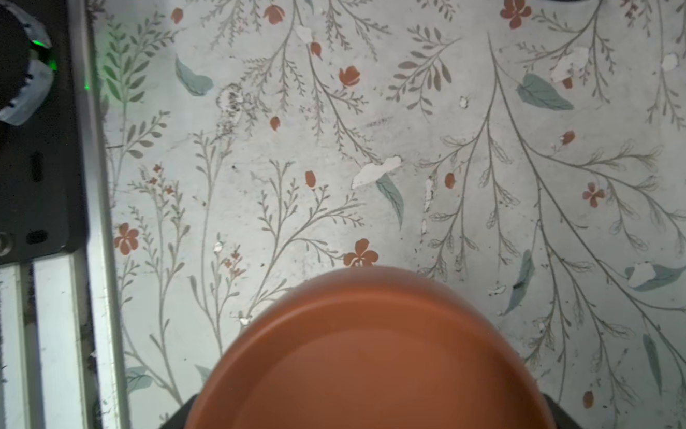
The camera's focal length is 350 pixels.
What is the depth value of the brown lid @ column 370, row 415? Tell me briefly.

Close to 6.5 centimetres.

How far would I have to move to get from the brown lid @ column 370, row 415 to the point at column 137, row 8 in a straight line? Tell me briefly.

Around 25.0 centimetres, point to point.

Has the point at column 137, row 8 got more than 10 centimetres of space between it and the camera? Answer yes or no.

yes

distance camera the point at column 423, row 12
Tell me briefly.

Around 20.5 centimetres.

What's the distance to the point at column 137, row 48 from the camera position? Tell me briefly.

Maybe 21.7 centimetres.

